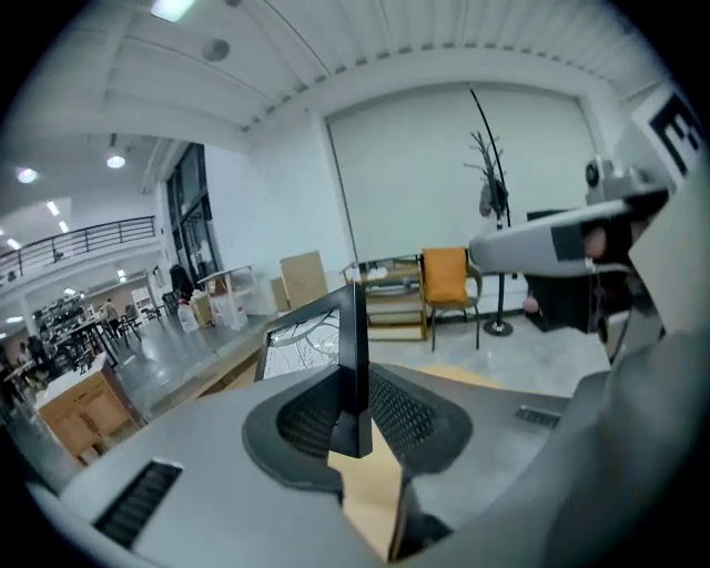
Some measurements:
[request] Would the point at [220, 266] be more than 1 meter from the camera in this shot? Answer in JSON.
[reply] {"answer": true}
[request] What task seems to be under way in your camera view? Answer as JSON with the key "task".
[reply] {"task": "unclear; a gripper-like device is held up near a grey desk, with no obvious manipulation going on"}
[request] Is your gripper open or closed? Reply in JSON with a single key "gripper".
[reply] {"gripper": "unclear"}
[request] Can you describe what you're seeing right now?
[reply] A fisheye view shows a grey desk in a large white open-plan room, with a dark mesh-sided object in front, a chair with an orange covering, a coat stand by a pale blind, and a gripper-like device on the right.
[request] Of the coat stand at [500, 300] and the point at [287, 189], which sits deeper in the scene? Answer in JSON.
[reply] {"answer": "point at [287, 189]"}
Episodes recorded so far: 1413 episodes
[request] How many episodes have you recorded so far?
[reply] I have recorded 1413 episodes so far.
